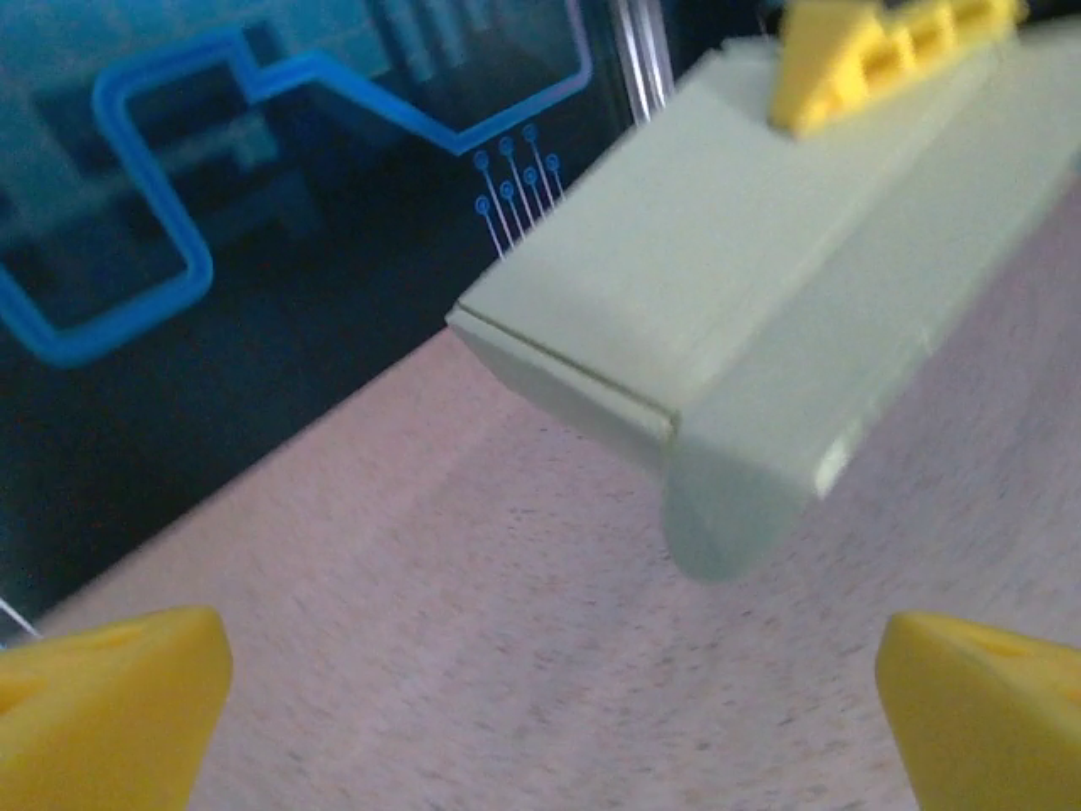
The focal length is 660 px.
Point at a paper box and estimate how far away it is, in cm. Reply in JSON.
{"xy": [727, 288], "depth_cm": 17.2}
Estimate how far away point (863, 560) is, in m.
0.298
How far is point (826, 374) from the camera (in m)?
0.142
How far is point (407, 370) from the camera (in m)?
0.607
